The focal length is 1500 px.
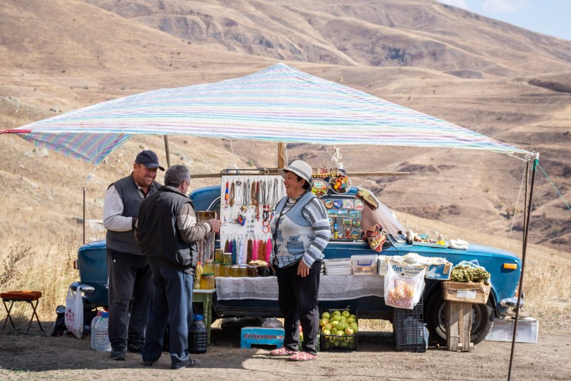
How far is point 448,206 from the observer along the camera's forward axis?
255 ft

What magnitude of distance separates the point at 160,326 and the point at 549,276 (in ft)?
44.9

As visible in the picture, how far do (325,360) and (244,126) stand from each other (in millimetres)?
2412

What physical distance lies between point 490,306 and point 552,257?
128 feet

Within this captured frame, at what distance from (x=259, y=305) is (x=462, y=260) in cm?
220

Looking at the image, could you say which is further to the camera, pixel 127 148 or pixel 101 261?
pixel 127 148

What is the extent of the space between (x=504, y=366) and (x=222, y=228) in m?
3.49

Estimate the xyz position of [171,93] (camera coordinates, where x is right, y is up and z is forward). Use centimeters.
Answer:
(-136, 115, 1791)

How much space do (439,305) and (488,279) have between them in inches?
27.4

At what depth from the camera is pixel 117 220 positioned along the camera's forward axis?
529 inches

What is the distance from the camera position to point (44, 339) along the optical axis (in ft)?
53.1

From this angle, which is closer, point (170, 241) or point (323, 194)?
point (170, 241)

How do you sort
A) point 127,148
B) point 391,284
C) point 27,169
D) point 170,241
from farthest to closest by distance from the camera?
1. point 127,148
2. point 27,169
3. point 391,284
4. point 170,241

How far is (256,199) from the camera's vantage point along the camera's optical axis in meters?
16.3

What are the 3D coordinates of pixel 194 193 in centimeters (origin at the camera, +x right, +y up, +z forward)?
(-101, -4, 1668)

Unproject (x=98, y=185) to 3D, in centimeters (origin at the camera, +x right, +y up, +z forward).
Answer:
(-609, 18, 4900)

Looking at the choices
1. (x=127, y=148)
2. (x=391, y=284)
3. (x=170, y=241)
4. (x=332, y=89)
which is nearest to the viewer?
(x=170, y=241)

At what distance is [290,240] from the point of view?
44.1ft

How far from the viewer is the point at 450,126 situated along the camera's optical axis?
51.7ft

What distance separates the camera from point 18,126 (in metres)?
56.6

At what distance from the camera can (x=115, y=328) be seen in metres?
13.8

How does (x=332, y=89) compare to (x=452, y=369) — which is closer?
(x=452, y=369)

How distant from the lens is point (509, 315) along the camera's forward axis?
17.6 metres
